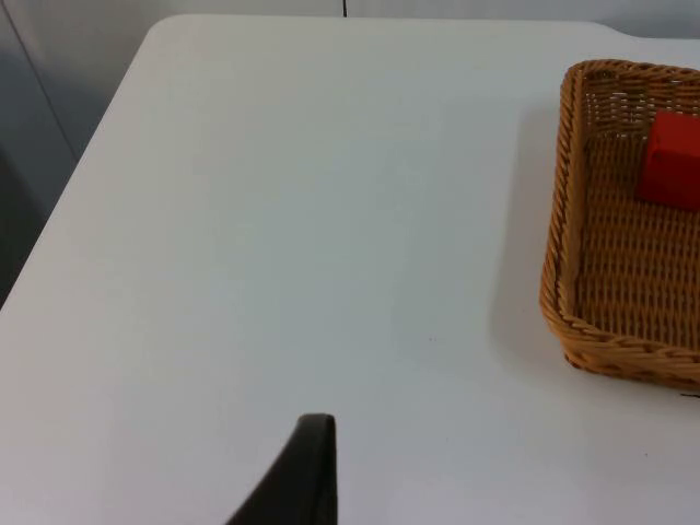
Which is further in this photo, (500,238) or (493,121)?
(493,121)

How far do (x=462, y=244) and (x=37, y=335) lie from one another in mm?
320

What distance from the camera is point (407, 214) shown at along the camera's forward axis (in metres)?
0.546

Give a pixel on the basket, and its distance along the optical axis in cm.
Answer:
(560, 218), 44.9 cm

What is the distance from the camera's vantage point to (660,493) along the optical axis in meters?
0.396

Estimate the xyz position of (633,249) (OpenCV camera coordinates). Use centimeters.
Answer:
(20.6, -1.8, 49.7)

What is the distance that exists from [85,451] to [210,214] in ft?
0.694

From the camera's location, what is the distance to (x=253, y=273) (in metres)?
0.512

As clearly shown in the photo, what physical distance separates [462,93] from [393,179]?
0.457ft

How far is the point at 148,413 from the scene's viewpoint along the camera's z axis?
439 mm

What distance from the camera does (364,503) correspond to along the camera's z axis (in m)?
0.397

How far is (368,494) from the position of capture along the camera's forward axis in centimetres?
40.0

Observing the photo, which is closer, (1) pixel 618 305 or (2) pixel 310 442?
(2) pixel 310 442

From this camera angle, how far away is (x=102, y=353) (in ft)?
1.544

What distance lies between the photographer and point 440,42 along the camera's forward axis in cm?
70.6

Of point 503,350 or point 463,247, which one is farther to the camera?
point 463,247

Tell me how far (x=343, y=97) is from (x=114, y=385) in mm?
349

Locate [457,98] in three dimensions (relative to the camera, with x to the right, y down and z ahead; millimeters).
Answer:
(99, -168, 643)
